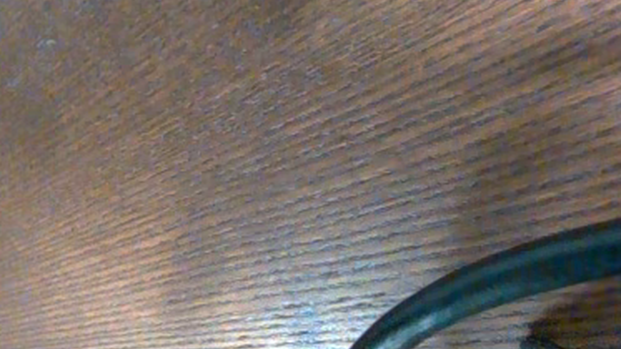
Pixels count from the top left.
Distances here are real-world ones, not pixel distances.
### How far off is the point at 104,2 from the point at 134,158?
34 mm

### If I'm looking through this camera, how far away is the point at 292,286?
111 mm

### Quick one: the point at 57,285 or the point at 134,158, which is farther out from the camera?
the point at 57,285

